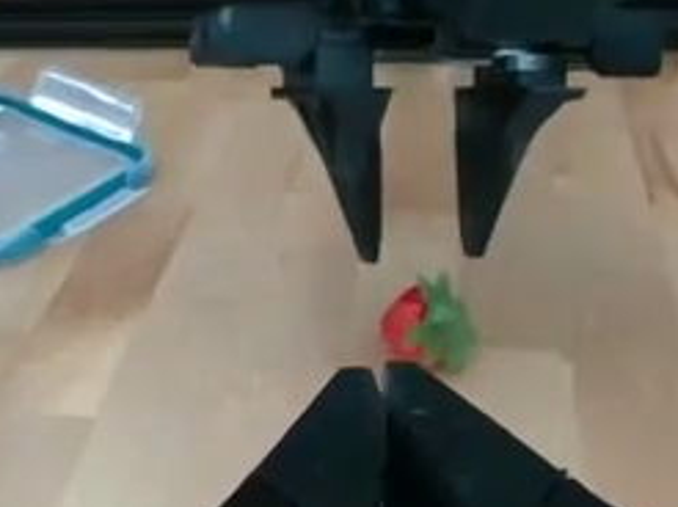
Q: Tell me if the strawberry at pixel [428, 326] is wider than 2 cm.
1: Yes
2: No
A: 1
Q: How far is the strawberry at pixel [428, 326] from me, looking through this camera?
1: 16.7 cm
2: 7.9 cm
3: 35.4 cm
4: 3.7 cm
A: 3
